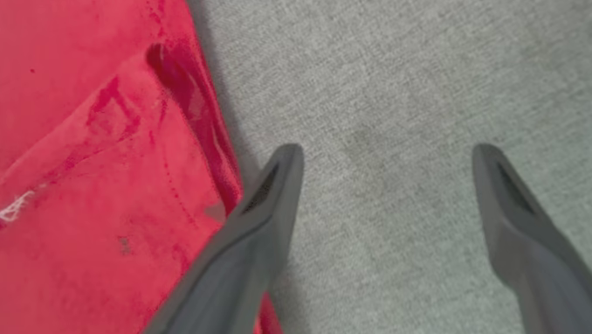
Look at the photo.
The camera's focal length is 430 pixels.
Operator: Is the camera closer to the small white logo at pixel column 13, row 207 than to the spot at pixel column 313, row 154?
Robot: No
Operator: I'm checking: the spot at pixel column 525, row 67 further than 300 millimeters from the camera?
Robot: No
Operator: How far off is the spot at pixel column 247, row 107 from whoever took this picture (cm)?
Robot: 14.9 centimeters
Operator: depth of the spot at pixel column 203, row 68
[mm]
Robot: 147 millimeters
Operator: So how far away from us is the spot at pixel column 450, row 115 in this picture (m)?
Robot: 0.122 meters
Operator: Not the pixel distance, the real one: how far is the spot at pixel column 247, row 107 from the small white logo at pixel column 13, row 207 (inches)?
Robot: 3.7 inches
